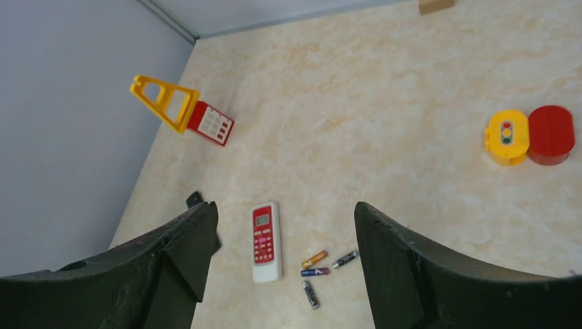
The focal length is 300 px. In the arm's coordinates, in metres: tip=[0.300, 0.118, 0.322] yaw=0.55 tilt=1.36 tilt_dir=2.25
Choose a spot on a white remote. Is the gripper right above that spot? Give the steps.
White remote: pixel (268, 262)
Where the gripper would land: (411, 271)
Error right in the image: about -0.221 m
Error up in the image: about 0.028 m
Image right, in the arm's axes = (cos(yaw), sin(yaw)) = (cos(0.55), sin(0.55)) = (0.853, 0.523)
Image up, in the arm's axes = (-sin(yaw), cos(yaw)) = (-0.523, 0.853)
Move = error right * image right + error up * image up = -0.221 * (0.853, 0.523) + 0.028 * (-0.523, 0.853) = (-0.203, -0.092) m
Target = tip + move = (0.300, 0.118) + (-0.203, -0.092) = (0.097, 0.026) m
Distance to move = sqrt((-0.203)^2 + (-0.092)^2) = 0.223 m
Lined up (within 0.02 m)? 0.223 >= 0.02, so no
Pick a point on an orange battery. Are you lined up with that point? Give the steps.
Orange battery: pixel (322, 255)
Where the gripper would land: (411, 271)
Error right in the image: about -0.125 m
Error up in the image: about 0.031 m
Image right, in the arm's axes = (cos(yaw), sin(yaw)) = (cos(0.55), sin(0.55)) = (0.853, 0.523)
Image up, in the arm's axes = (-sin(yaw), cos(yaw)) = (-0.523, 0.853)
Move = error right * image right + error up * image up = -0.125 * (0.853, 0.523) + 0.031 * (-0.523, 0.853) = (-0.123, -0.039) m
Target = tip + move = (0.300, 0.118) + (-0.123, -0.039) = (0.177, 0.079) m
Distance to move = sqrt((-0.123)^2 + (-0.039)^2) = 0.129 m
Lined up (within 0.02 m)? 0.129 >= 0.02, so no
